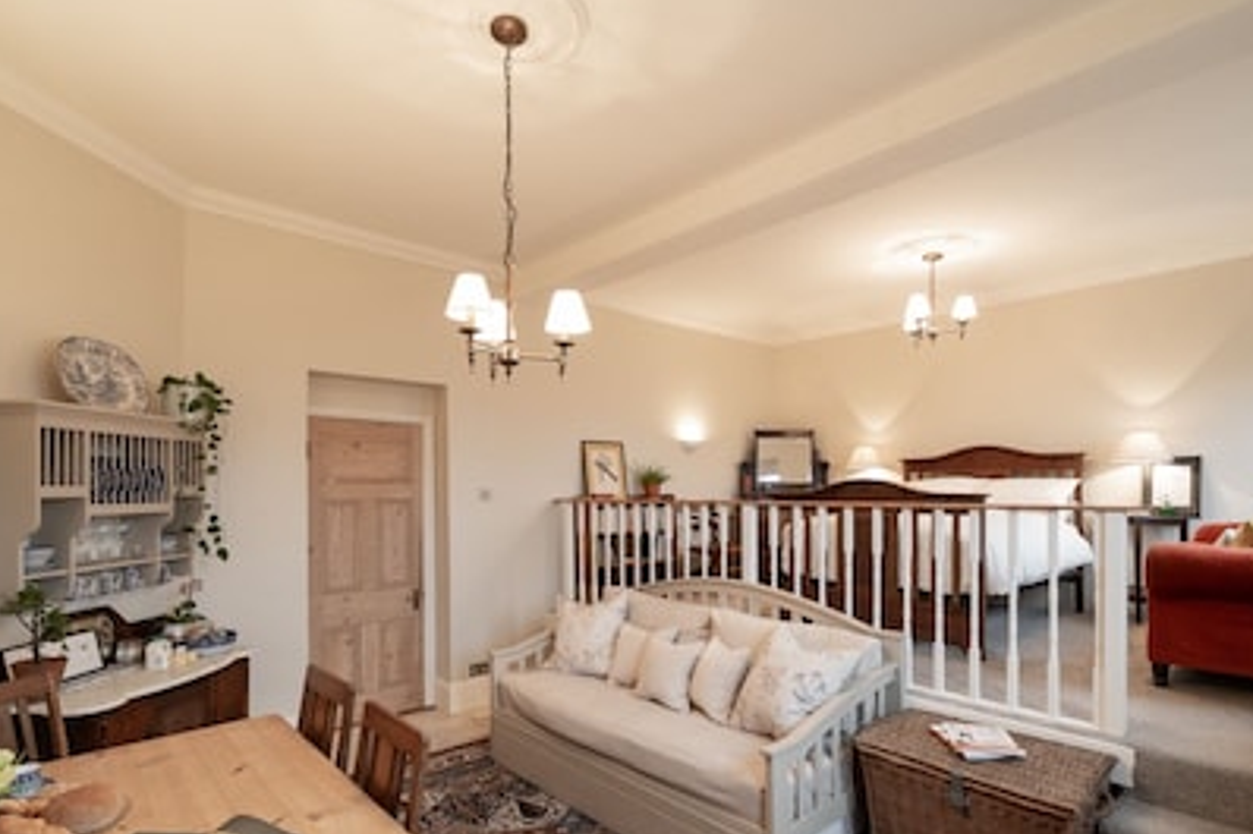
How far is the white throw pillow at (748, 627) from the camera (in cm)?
314.0
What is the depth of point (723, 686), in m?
2.939
